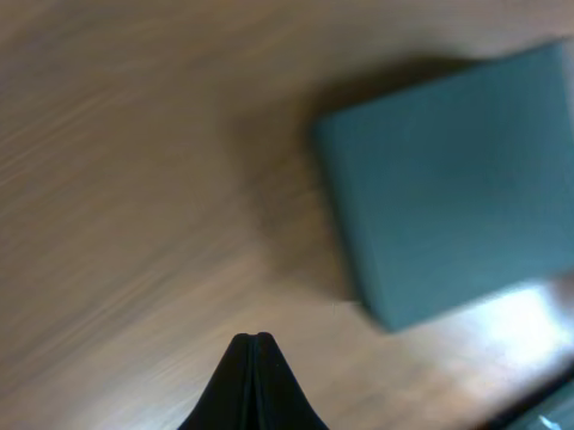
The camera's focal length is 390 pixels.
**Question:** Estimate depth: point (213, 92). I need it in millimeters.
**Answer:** 353 millimeters

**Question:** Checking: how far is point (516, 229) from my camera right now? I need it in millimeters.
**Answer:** 328 millimeters

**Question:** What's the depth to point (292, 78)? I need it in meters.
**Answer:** 0.365 meters

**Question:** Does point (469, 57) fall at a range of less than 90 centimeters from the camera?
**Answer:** Yes

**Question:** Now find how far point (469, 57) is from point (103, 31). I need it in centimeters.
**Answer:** 34.6 centimeters

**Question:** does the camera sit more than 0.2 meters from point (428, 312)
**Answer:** Yes

